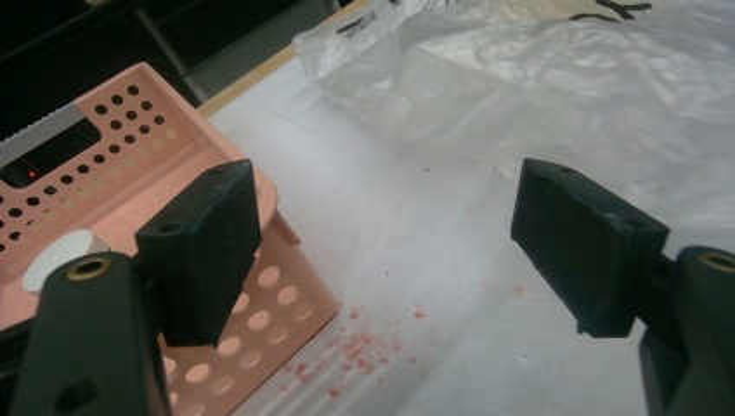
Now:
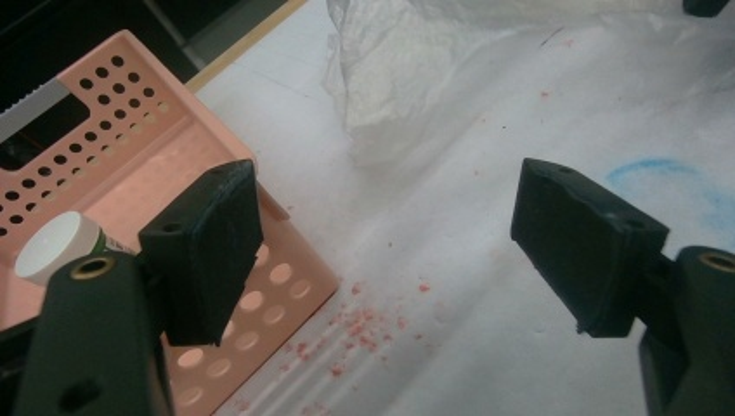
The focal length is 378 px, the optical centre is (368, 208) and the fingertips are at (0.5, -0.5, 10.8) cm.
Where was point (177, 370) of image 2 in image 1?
[184, 384]
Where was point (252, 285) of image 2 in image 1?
[260, 304]
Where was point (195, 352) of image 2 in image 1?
[201, 368]
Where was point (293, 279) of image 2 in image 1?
[298, 302]
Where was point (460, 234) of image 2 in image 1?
[453, 266]
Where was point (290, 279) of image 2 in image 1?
[295, 302]
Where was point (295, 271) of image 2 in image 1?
[300, 293]
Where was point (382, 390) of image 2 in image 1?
[378, 411]
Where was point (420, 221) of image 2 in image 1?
[416, 252]
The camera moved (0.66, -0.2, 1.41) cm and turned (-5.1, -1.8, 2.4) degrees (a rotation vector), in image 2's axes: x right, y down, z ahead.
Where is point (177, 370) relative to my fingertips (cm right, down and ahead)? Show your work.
Match in image 1: (184, 384)
Lens distortion: small
With the camera's turn undone = (184, 384) rotated by (5.1, 1.8, -2.4) degrees = (211, 349)
Parallax in x = 211 - 177 = 34 px
Pixels from centre = 211 - 368 = -157 px
Depth = (focal length × move right - pixels from centre × move ahead) / parallax = (378 × 0.66 - (-157) × 1.41) / 34 = (249.48 - (-221.37)) / 34 = 470.85 / 34 = 13.8 cm
Right of the camera = (x - centre x) × depth / focal length = (177 - 368) × 13.8 / 378 = -7.0 cm
Down from the camera = (y - centre y) × depth / focal length = (370 - 208) × 13.8 / 378 = 5.9 cm
Offset = (right, down, depth) - fingertips = (-7.0, 5.9, 13.8) - (0.5, -0.5, 10.8) = (-7.5, 6.4, 3.0) cm
Would the fingertips close on that exact spot? no
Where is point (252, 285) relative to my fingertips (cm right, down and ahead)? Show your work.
Match in image 1: (260, 304)
Lens distortion: small
With the camera's turn undone = (260, 304) rotated by (5.1, 1.8, -2.4) degrees = (278, 272)
Parallax in x = 278 - 252 = 26 px
Pixels from centre = 278 - 368 = -90 px
Depth = (focal length × move right - pixels from centre × move ahead) / parallax = (378 × 0.66 - (-90) × 1.41) / 26 = (249.48 - (-126.9)) / 26 = 376.38 / 26 = 14.5 cm
Right of the camera = (x - centre x) × depth / focal length = (252 - 368) × 14.5 / 378 = -4.4 cm
Down from the camera = (y - centre y) × depth / focal length = (285 - 208) × 14.5 / 378 = 3.0 cm
Offset = (right, down, depth) - fingertips = (-4.4, 3.0, 14.5) - (0.5, -0.5, 10.8) = (-4.9, 3.5, 3.7) cm
Would the fingertips close on that exact spot? no
